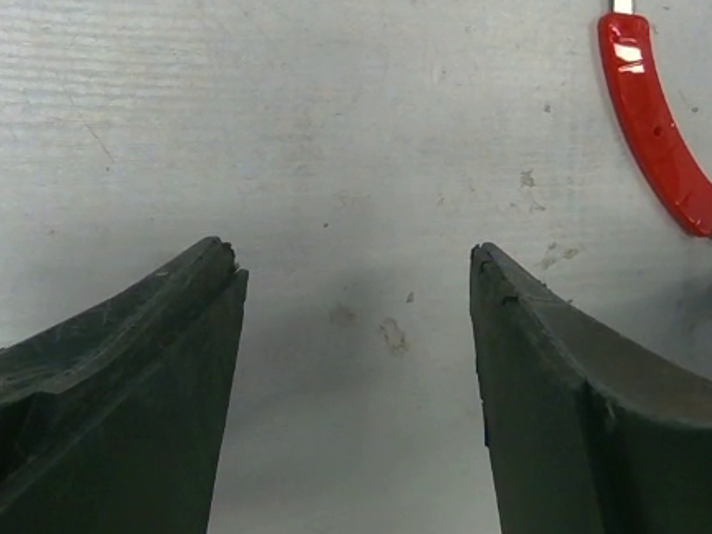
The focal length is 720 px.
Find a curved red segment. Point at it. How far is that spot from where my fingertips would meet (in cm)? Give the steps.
Where the fingertips would meet: pixel (350, 255), depth ≈ 14.9 cm
Curved red segment: pixel (683, 185), depth ≈ 23.6 cm
Forward = object depth − fingertip depth = 23.6 − 14.9 = 8.7 cm
Right of the fingertips ≈ 10.7 cm
Down from the fingertips ≈ -1.3 cm
Distance = √(forward² + right² + down²) = √(8.7² + 10.7² + (-1.3)²) = 13.9 cm
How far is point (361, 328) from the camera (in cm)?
19.9
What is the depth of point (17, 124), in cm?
16.7
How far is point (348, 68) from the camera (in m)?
0.198
